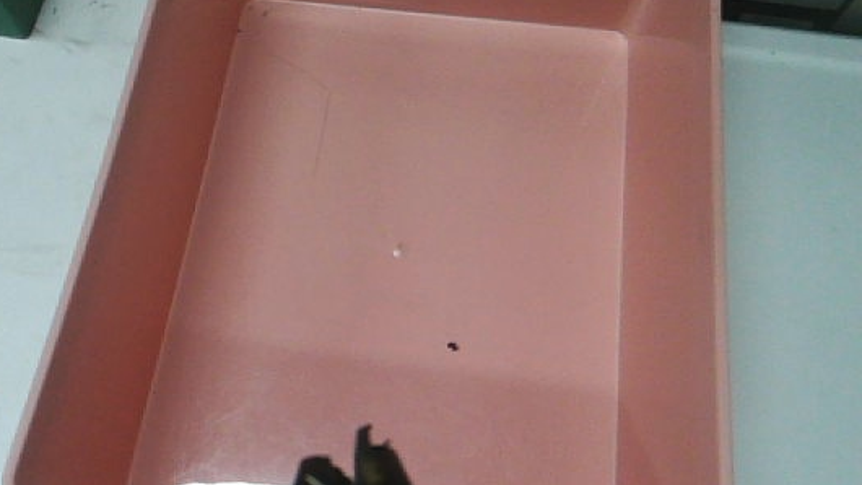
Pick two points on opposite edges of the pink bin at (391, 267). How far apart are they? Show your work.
Real size ≈ 23.6 cm
Edge pixels: (72, 271), (722, 271)
Apparent size = 722 − 72 = 650 px
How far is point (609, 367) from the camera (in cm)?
37.8
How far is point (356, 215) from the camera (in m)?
0.410
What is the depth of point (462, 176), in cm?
41.6
